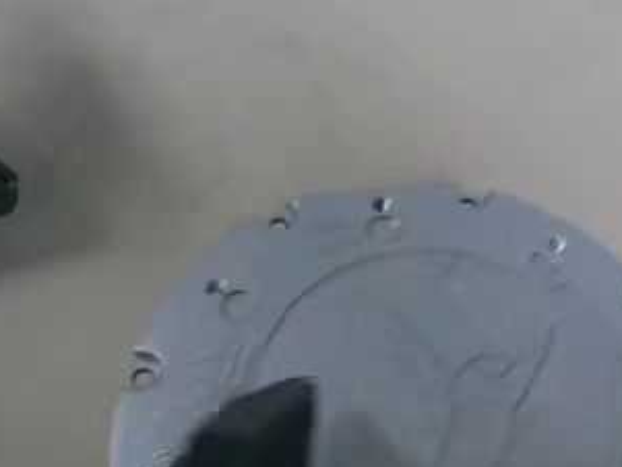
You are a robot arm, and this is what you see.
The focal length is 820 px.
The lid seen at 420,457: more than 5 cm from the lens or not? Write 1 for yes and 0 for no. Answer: 1
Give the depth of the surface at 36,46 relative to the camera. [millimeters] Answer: Around 244 mm.
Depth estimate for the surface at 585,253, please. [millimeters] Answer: Looks like 131 mm.
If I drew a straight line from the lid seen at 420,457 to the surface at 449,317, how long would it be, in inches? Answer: About 0.9 in, straight-line.
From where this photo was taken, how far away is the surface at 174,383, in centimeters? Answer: Around 12.6 cm.
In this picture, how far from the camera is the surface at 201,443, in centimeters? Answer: It's 9.2 cm away.
